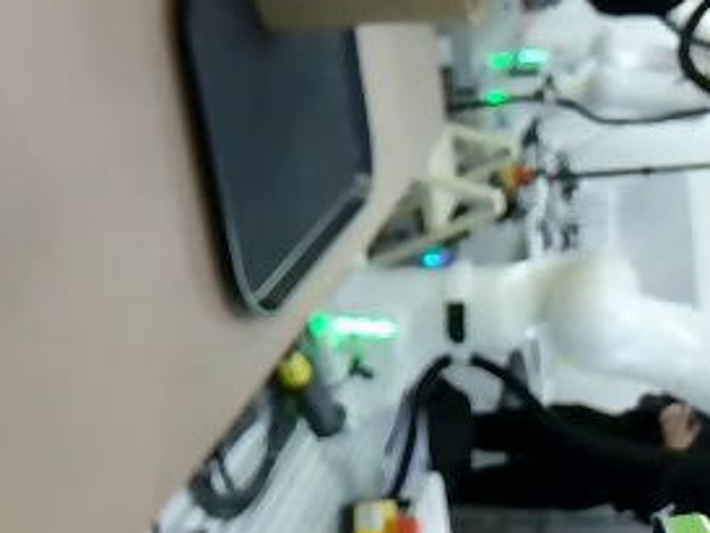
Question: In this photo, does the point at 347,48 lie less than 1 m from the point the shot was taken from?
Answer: Yes.

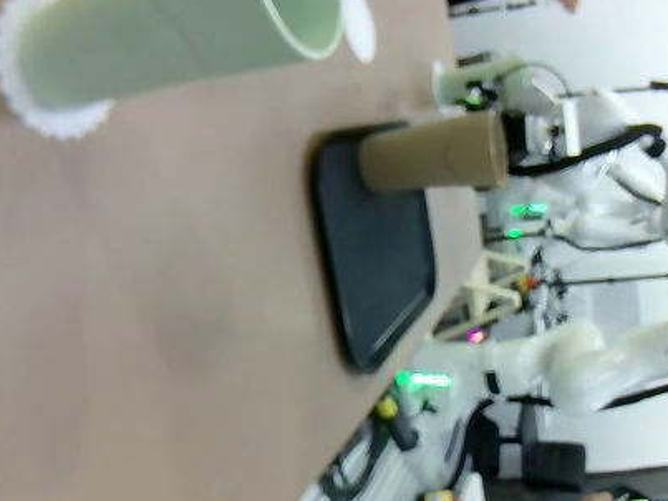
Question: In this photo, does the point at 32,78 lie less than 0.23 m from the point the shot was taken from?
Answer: No.

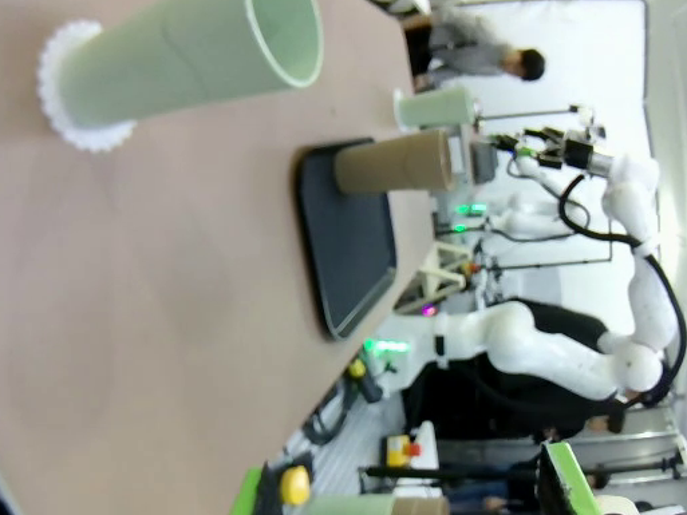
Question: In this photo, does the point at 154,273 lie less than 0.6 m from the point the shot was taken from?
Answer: Yes.

